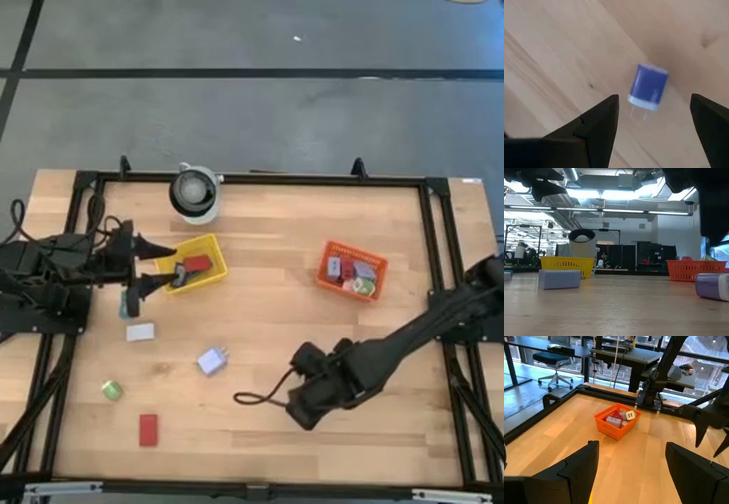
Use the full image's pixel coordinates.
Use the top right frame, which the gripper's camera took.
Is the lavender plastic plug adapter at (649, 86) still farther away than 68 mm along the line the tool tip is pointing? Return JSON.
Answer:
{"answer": false}
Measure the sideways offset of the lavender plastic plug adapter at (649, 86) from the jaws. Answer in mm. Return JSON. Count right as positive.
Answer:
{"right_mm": -3}
